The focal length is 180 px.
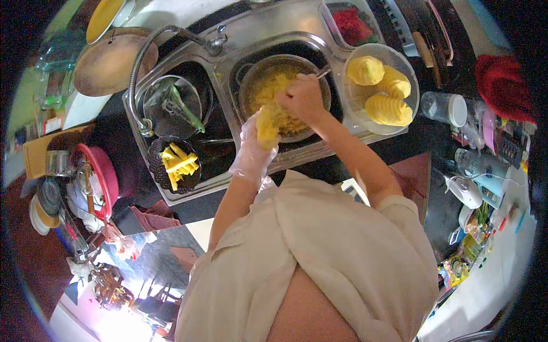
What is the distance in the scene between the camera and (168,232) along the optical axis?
169.2 cm

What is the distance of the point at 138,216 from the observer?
0.619 m

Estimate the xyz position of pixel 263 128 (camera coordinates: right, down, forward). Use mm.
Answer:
(-20, -100, 371)

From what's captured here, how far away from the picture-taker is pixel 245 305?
15.6cm

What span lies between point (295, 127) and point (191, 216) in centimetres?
48.9

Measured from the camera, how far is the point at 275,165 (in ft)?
1.642

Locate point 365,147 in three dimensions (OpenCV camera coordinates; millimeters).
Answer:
(203, -61, 349)

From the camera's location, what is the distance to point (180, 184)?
55.1cm

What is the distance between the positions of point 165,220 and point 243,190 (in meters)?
0.476

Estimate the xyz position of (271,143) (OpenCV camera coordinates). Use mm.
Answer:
(-5, -69, 383)

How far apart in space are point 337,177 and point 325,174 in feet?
0.124

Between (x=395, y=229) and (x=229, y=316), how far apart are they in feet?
0.780

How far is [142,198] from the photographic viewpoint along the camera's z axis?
58.3 cm

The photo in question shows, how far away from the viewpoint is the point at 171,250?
1.888 m

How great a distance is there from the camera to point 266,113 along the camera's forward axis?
384 millimetres

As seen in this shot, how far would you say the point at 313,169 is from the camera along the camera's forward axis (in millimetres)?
495
